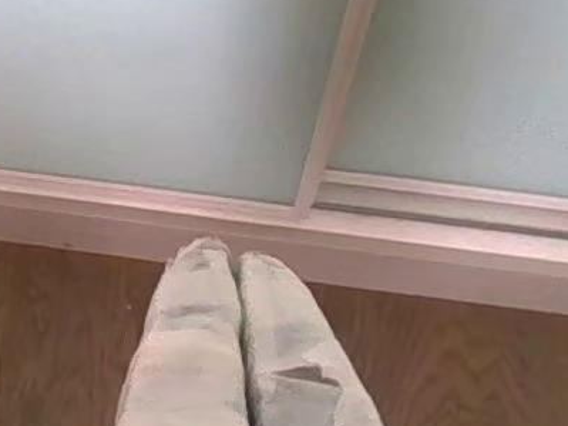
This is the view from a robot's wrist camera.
distant one of pixel <493, 197>, pixel <66, 17> - pixel <493, 197>
point-to-point distance pixel <547, 113>–pixel <66, 17> - 0.310 m
pixel <128, 257> distance from viewpoint - 0.773 m
pixel <325, 244> depth value - 0.744 m
nearer item, pixel <229, 93> vs pixel <51, 195> - pixel <229, 93>
estimated 3D distance, pixel <325, 244> to pixel <493, 197> - 0.130 m
pixel <547, 113> depth value - 0.624 m
distance pixel <51, 195> to pixel <128, 257> - 0.092 m
